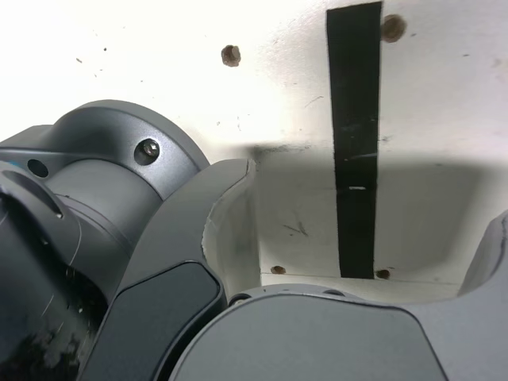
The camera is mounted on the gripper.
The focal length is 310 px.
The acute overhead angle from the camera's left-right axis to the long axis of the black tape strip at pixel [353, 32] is 79 degrees.
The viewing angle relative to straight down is 38 degrees.
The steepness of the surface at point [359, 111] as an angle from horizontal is 0 degrees.
